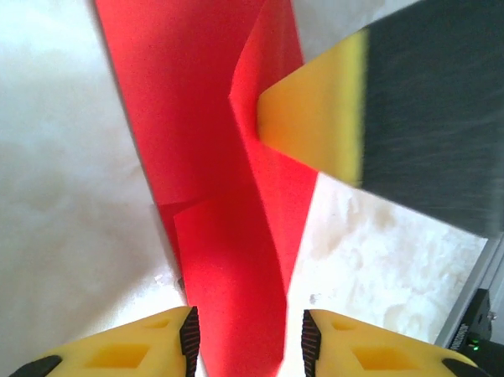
1. find the forward offset of the red paper sheet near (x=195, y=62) from the fingertips along the approach axis
(A) 21 mm (B) 35 mm (C) 58 mm
(C)
2. From the gripper's perspective, how far above or below its aim is the red paper sheet?
(A) 66 mm down (B) 66 mm up
(B)
3. What's the lateral misalignment of the red paper sheet relative to the jaws in mm?
20 mm to the left
